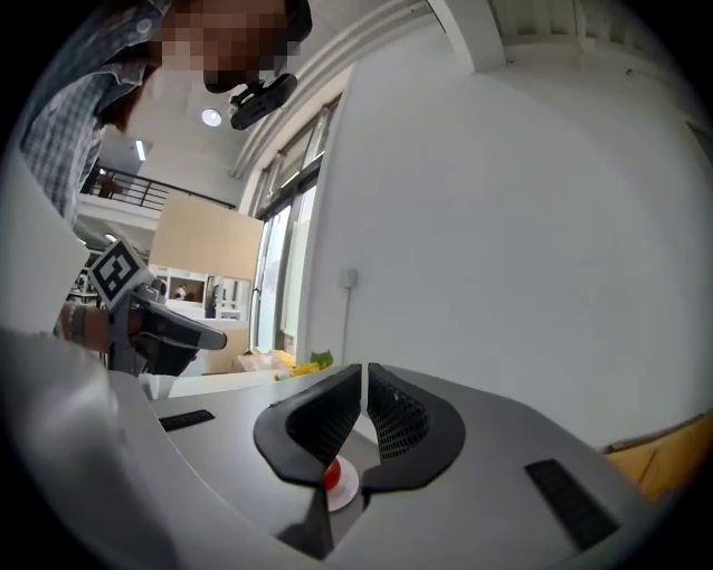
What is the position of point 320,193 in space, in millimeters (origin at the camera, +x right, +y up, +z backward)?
(-243, 598, -1018)

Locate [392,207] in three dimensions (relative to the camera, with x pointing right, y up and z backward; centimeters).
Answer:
(15.0, 32.4, -65.4)

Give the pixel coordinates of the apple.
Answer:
[331, 474]

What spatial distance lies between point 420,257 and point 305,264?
678 mm

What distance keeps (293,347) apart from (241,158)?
4689mm

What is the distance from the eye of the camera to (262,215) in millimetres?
2651

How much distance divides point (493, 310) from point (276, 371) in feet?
3.143

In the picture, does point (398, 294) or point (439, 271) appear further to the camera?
point (398, 294)

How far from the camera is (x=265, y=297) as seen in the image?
2200 millimetres

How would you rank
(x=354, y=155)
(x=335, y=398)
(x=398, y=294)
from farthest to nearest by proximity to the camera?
1. (x=354, y=155)
2. (x=398, y=294)
3. (x=335, y=398)

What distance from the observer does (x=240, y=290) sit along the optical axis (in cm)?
163.4

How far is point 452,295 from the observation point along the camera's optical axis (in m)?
0.473

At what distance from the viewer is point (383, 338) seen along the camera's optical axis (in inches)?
24.05

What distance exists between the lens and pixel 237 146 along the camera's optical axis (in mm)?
3287

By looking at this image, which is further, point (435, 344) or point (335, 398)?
point (435, 344)

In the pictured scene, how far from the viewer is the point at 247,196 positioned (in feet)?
11.188

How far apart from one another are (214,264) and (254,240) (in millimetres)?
475

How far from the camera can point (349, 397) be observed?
80 mm
